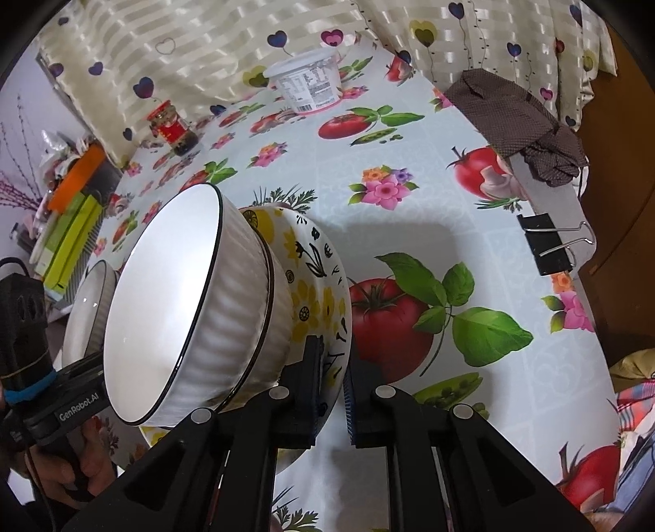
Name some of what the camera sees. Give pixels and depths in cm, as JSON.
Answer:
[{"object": "flowered bowl", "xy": [315, 287], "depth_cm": 12.9}, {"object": "white ribbed bowl", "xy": [229, 323], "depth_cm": 8.1}]

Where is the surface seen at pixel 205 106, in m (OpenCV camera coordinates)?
(-0.329, -0.464, 0.504)

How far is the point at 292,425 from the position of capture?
6.7cm

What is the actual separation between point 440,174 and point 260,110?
0.413 m

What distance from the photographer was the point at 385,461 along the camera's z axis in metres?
0.108

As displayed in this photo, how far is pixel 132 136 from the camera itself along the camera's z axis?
0.505 m

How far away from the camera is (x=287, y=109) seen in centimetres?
36.8

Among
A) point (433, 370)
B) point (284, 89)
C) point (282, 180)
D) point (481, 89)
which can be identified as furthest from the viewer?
point (481, 89)

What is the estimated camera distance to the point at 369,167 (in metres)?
0.219

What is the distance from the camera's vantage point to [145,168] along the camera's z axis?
0.537m

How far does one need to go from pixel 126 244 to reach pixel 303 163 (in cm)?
36.2

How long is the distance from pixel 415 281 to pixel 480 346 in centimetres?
5.9

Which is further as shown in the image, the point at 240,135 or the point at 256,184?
the point at 240,135

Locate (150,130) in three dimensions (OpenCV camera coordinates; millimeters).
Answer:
(-526, -440, 514)

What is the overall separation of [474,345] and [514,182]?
0.143 m

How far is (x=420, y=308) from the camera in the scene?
14.5 cm

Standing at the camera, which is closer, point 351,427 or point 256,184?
point 351,427

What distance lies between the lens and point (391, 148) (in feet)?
0.735
